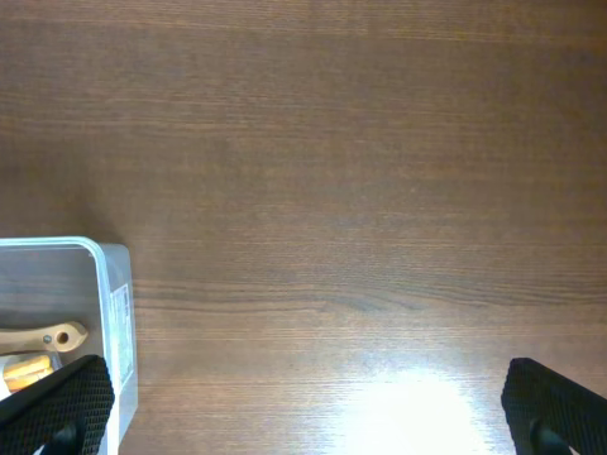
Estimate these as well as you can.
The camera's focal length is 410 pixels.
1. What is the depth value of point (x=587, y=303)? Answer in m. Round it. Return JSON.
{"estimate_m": 0.44}
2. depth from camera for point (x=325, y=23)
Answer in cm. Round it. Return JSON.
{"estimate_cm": 41}
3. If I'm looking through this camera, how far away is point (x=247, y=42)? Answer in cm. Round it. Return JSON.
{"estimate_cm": 40}
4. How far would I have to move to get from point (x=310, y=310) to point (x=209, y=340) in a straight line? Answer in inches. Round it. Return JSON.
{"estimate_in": 4}
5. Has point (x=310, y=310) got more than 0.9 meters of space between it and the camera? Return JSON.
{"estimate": false}
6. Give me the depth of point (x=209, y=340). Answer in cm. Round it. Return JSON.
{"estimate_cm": 40}
